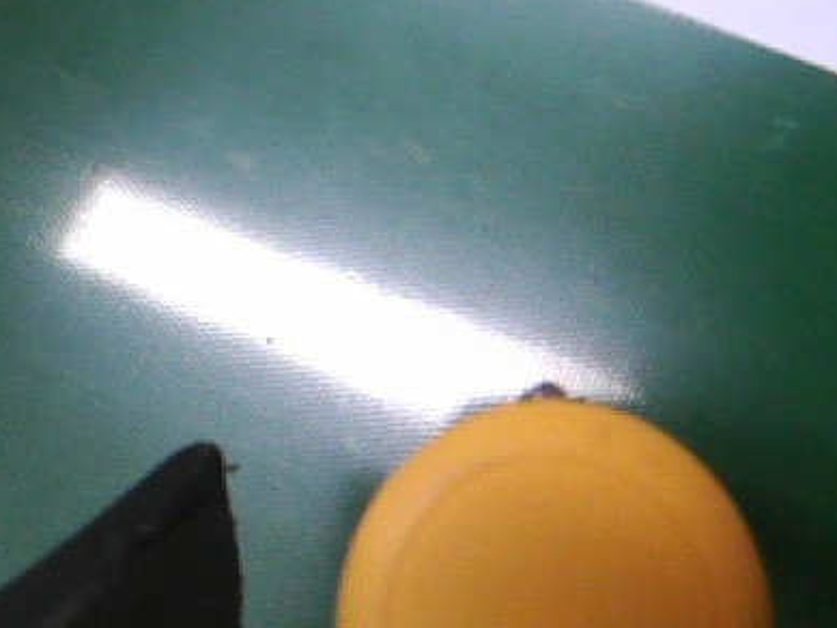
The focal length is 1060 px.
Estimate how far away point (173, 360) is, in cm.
17.1
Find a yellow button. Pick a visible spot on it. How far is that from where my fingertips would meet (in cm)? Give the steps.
Where the fingertips would meet: pixel (562, 515), depth ≈ 11.7 cm
Yellow button: pixel (558, 598), depth ≈ 11.5 cm
Forward = object depth - fingertip depth = 11.5 - 11.7 = -0.2 cm
Right of the fingertips ≈ -0.1 cm
Down from the fingertips ≈ 0.9 cm
Straight-line distance = sqrt(forward^2 + right^2 + down^2) = sqrt((-0.2)^2 + (-0.1)^2 + 0.9^2) = 0.9 cm
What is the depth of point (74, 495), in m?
0.166
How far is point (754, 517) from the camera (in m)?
0.163
